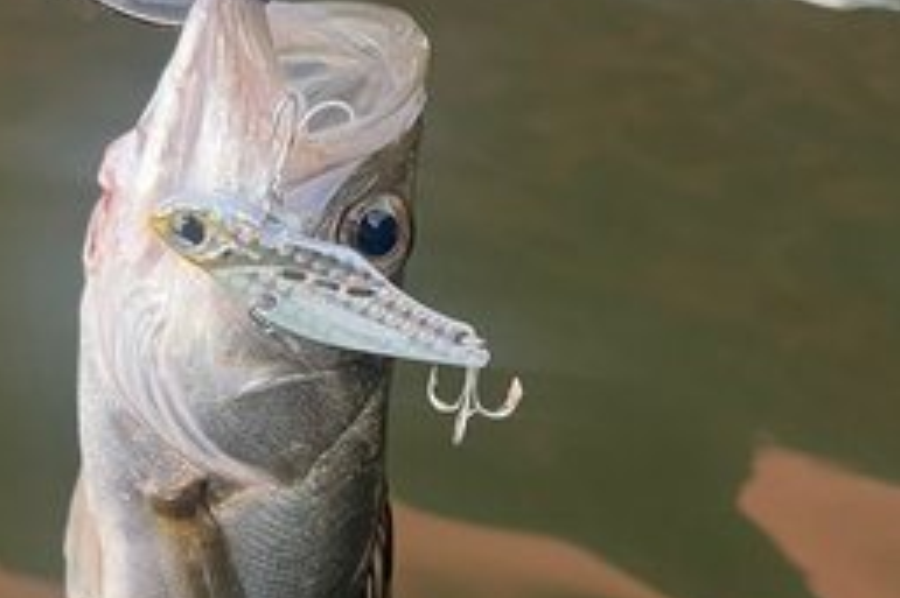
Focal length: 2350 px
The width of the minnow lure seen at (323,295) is two centimetres.
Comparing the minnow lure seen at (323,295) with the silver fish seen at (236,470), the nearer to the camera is the minnow lure.
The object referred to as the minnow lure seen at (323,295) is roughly eight centimetres long.
